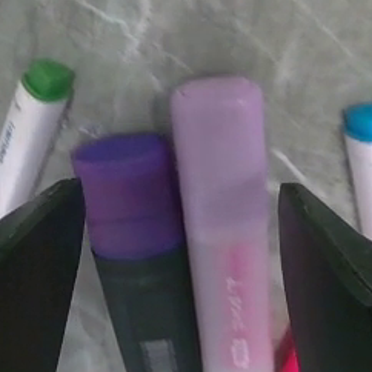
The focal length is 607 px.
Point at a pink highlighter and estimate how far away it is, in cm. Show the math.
Position in the image: (222, 239)
Endpoints: (188, 244), (267, 237)
Size in the image = sqrt((267 - 188)**2 + (244 - 237)**2) = 79 px
Actual size ~ 2.3 cm
Depth = focal length * actual size / size in the image = 607 * 2.3 / 79 = 17.7 cm
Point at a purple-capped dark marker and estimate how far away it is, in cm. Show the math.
Position in the image: (137, 269)
Endpoints: (100, 284), (189, 264)
Size in the image = sqrt((189 - 100)**2 + (284 - 264)**2) = 91 px
Actual size ~ 2.6 cm
Depth = focal length * actual size / size in the image = 607 * 2.6 / 91 = 17.3 cm
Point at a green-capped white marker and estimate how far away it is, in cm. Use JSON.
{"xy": [22, 153], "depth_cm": 16.1}
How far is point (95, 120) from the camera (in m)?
0.169
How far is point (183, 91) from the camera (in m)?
0.154
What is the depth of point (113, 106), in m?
0.168
